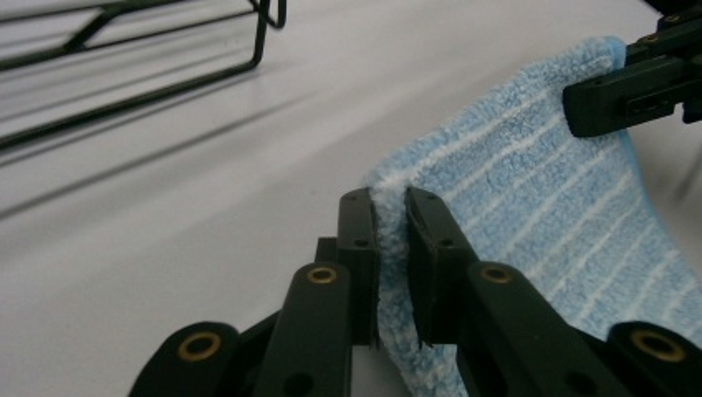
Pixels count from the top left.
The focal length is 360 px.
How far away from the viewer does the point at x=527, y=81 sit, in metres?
around 0.126 m
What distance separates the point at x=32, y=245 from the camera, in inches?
around 4.5 in
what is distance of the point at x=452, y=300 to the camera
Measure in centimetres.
around 7.3 cm
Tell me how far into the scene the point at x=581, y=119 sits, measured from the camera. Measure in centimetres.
around 14.4 cm
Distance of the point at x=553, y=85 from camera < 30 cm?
yep
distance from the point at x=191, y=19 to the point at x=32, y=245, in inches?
around 5.0 in
